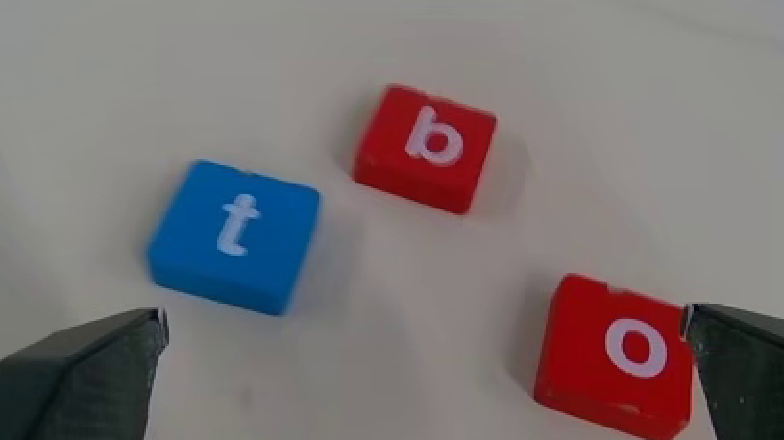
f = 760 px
Would the blue block near <237, 229> go between two walls 5.3cm apart?
A) No B) Yes
Answer:
B
